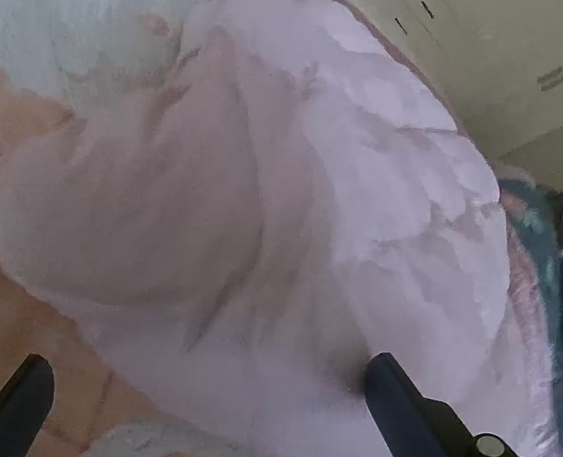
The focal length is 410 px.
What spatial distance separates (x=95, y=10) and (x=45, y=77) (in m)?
0.068

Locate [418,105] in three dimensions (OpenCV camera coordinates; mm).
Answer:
(100, -87, 275)

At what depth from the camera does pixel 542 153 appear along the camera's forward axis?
8.095 ft

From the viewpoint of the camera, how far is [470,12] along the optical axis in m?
2.061

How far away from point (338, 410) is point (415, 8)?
2569 millimetres

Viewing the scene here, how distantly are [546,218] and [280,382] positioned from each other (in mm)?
1404

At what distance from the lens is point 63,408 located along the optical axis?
11.8cm

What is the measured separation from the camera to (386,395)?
0.108 m

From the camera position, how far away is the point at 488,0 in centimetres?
197.4

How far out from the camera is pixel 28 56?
152 millimetres

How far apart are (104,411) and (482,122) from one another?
9.764ft

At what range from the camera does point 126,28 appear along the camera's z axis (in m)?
0.213

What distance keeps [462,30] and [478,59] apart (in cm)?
22.3

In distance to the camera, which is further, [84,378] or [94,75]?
[94,75]

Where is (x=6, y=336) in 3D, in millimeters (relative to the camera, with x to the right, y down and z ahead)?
(-91, 36, 112)

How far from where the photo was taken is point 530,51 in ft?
6.939

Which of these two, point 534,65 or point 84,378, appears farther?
point 534,65

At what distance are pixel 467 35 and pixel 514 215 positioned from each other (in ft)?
5.357

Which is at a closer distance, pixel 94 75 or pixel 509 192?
pixel 94 75

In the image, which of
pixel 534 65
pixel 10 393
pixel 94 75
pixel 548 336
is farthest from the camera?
pixel 534 65

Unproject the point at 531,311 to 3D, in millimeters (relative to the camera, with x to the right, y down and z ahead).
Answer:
(652, 196, 897)

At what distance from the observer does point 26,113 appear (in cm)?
14.5

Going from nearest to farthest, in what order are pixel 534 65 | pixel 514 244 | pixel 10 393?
pixel 10 393 → pixel 514 244 → pixel 534 65
